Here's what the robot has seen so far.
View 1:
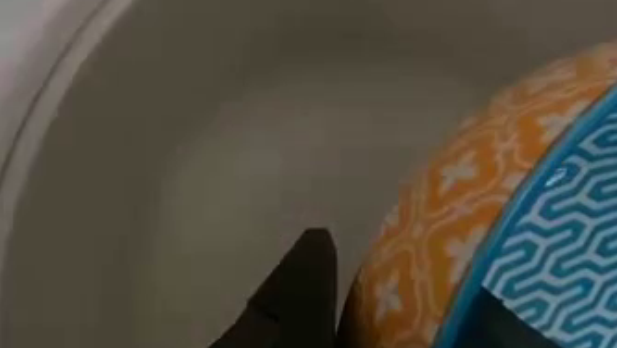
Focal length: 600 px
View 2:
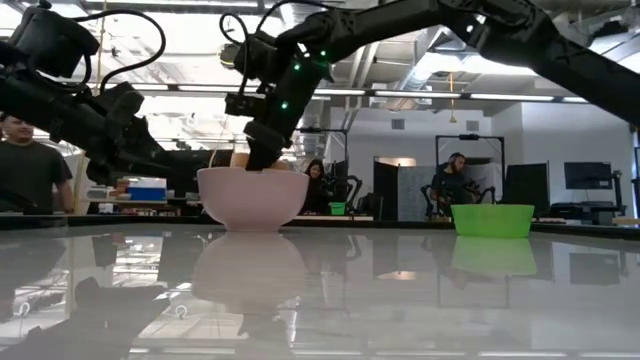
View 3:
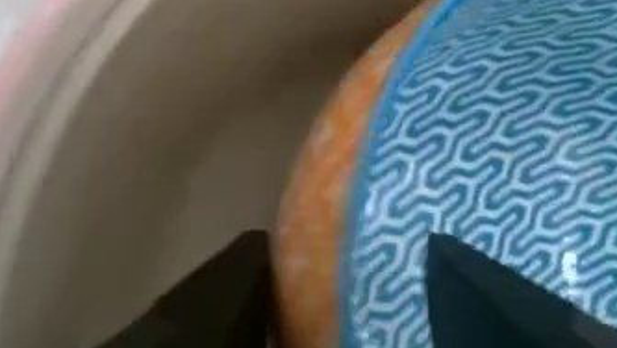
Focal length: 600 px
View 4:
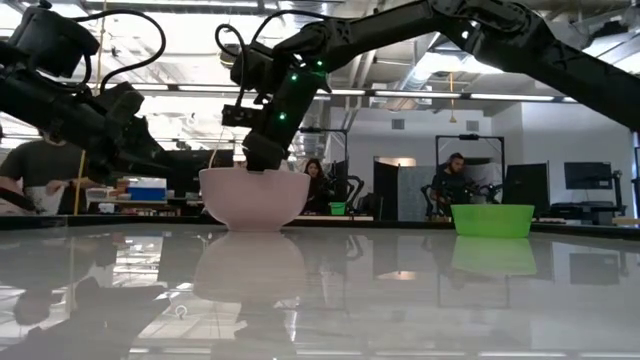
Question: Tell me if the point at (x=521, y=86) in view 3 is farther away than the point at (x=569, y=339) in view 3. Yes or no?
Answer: Yes.

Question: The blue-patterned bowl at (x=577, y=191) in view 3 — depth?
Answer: 13.0cm.

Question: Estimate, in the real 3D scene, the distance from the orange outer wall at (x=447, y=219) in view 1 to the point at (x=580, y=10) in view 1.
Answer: 9.7cm.

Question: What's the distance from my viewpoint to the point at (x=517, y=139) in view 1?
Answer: 7.9cm.

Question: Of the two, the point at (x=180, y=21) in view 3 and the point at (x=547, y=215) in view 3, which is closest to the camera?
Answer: The point at (x=180, y=21) in view 3.

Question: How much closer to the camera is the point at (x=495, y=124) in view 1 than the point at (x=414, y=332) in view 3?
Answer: 2.5cm.

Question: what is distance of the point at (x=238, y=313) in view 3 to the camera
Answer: 7.5cm.

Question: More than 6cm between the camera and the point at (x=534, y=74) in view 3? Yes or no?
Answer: Yes.

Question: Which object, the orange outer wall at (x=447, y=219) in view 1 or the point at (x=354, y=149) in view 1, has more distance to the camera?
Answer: The point at (x=354, y=149) in view 1.

